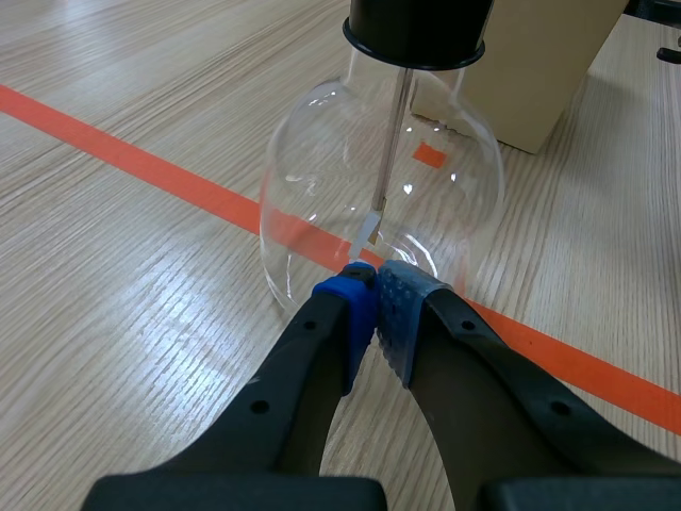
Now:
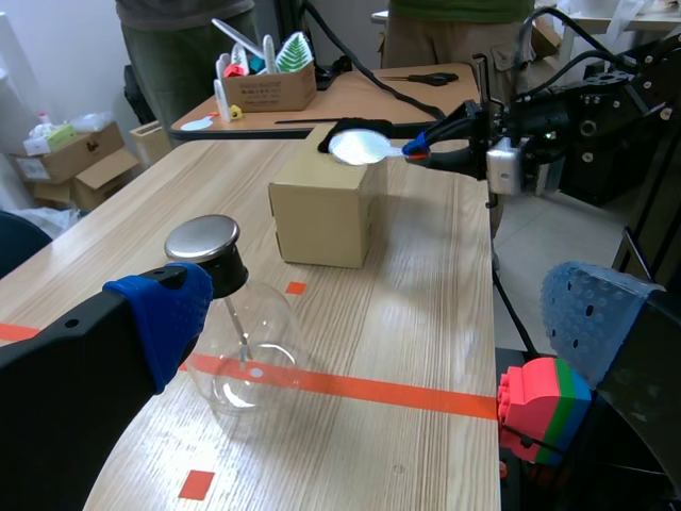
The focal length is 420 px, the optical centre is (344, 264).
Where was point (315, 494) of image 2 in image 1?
out of view
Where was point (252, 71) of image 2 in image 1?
out of view
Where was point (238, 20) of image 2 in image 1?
out of view
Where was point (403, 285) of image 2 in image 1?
[607, 202]
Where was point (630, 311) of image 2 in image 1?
on the gripper
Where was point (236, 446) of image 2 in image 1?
hidden
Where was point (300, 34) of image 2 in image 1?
out of view
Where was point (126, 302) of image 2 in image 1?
on the gripper
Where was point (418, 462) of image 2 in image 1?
out of view
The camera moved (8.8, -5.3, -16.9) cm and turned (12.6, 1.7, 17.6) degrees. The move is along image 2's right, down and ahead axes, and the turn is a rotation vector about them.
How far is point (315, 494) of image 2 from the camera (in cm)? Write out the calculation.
Same point in image 1: out of view, so can't triangulate
Depth: about 28.7 cm
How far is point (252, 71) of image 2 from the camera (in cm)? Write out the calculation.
Same point in image 1: out of view, so can't triangulate
Depth: about 95.3 cm
